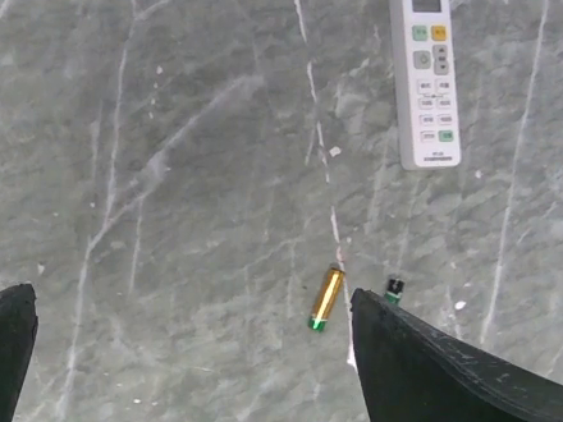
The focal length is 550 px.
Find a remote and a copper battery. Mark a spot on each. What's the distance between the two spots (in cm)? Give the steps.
Remote: pixel (424, 65), depth ≈ 36.5 cm
Copper battery: pixel (333, 279), depth ≈ 36.5 cm
Gap in the image plane ≈ 15.4 cm
Depth gap = 36.5 - 36.5 = 0.0 cm
Distance = √(gap in the image plane² + depth gap²) = √(15.4² + 0.0²) = 15.4 cm
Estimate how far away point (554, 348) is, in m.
0.405
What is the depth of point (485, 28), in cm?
39.8
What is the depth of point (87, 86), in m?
0.342
